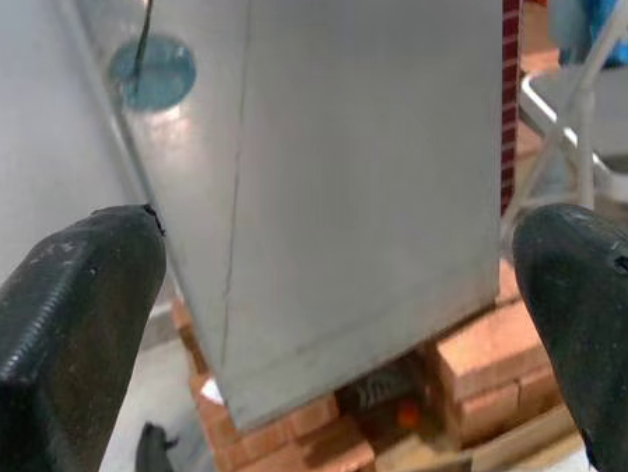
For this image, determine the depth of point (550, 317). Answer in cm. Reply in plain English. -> Point (550, 317) sits about 9.2 cm away.
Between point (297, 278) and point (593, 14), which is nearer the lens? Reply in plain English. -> It looks like point (297, 278) is nearer.
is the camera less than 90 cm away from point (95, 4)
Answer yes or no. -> Yes
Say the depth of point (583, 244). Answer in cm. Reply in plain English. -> 8.2 cm, roughly.
